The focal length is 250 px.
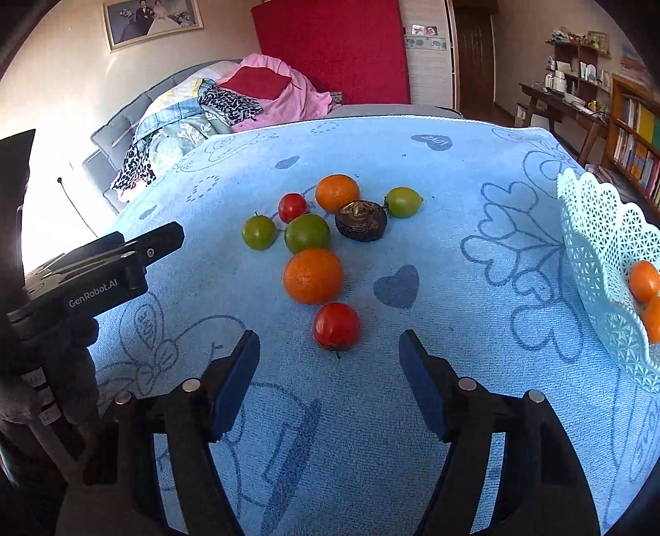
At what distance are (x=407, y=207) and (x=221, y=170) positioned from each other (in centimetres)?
30.2

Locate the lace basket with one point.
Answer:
(598, 248)

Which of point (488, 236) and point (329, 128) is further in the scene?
point (329, 128)

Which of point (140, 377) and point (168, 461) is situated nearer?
point (168, 461)

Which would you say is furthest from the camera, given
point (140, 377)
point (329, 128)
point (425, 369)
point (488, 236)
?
point (329, 128)

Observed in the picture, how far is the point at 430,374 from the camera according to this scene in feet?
0.250

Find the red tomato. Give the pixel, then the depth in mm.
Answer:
(336, 326), 133 mm

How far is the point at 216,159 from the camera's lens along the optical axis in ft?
1.285

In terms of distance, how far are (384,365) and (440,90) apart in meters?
3.415

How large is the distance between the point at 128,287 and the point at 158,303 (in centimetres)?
12.8

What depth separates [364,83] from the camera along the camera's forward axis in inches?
89.89

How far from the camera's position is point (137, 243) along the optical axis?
11.1 centimetres

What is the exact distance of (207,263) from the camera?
217 mm

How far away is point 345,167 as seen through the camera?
0.290 m

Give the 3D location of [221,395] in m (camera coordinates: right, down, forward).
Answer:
(-0.033, 0.039, 0.068)

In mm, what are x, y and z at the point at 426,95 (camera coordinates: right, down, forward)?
(1218, -2143, 2378)

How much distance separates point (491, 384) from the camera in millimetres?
108

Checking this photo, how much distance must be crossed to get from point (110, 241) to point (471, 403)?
0.269 metres

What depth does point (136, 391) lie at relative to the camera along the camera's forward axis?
0.138m
